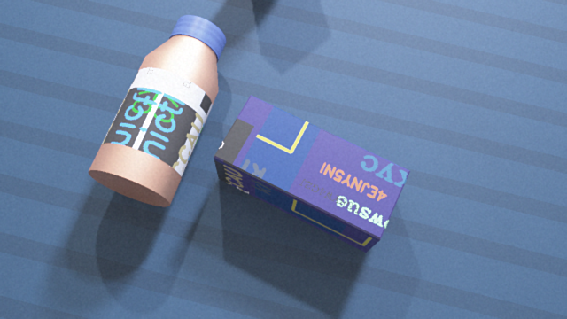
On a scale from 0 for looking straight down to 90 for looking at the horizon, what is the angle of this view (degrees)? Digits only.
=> 21
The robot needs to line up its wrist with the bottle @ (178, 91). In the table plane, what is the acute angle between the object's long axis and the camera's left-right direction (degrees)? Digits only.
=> 72
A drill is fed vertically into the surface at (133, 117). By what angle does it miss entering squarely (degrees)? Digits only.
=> 17
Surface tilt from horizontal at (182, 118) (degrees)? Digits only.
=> 44
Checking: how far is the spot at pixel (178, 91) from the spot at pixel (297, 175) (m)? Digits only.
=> 0.074
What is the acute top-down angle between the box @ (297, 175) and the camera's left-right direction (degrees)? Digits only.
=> 27
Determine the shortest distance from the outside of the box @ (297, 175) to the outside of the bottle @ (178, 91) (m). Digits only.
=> 0.015
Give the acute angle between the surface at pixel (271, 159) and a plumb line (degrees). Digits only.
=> 90
